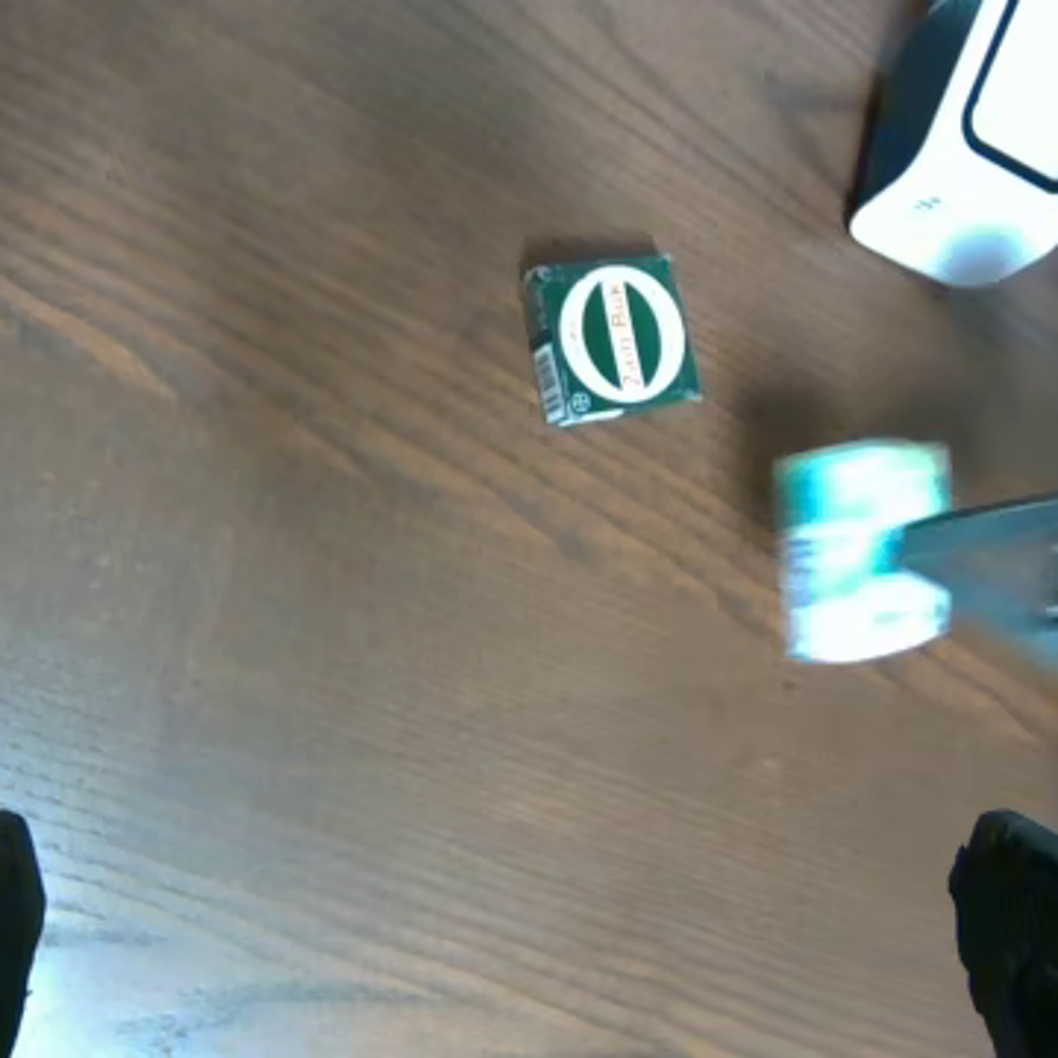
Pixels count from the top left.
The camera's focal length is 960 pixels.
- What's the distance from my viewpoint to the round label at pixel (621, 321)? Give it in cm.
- 39.3 centimetres
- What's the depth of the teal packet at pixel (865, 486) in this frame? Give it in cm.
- 32.2 centimetres
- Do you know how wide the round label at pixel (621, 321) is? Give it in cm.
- 5.5 centimetres
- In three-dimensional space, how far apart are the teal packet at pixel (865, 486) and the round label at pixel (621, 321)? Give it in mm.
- 124 millimetres
